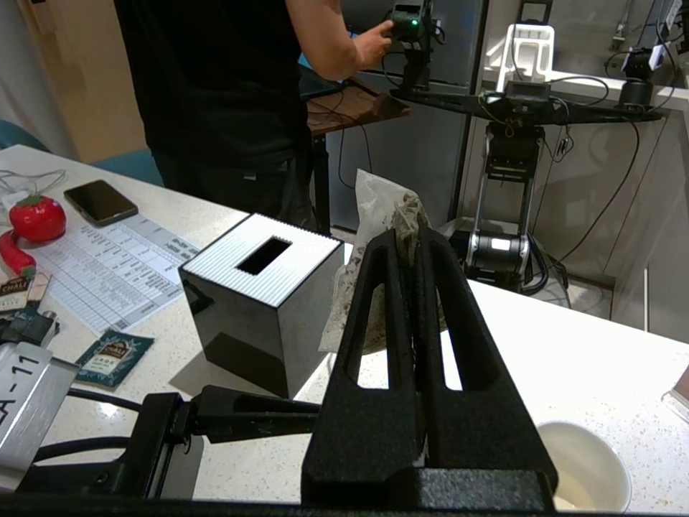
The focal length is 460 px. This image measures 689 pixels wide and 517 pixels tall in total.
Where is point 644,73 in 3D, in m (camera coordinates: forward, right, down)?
(1.198, 0.820, -0.506)

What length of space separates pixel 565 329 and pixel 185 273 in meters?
0.497

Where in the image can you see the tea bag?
(379, 215)

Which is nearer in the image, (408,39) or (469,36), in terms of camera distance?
(408,39)

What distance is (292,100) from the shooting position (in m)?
0.967

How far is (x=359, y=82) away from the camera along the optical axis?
157.8 cm

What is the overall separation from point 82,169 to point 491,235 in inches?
42.98

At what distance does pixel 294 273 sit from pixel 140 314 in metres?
0.308

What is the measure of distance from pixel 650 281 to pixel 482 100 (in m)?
0.692

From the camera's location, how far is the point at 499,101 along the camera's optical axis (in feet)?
4.103

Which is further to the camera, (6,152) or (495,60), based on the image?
(495,60)

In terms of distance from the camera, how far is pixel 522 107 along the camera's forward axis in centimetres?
120.5

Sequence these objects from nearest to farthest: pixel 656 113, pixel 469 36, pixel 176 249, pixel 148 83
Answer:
pixel 176 249 < pixel 148 83 < pixel 656 113 < pixel 469 36

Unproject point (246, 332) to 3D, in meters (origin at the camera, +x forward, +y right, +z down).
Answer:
(0.504, -0.109, 0.083)

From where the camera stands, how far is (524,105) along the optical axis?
3.945 feet

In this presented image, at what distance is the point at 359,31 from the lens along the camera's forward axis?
61.38 inches

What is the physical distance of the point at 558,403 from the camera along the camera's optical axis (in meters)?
0.522

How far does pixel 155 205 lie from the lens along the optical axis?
0.908m
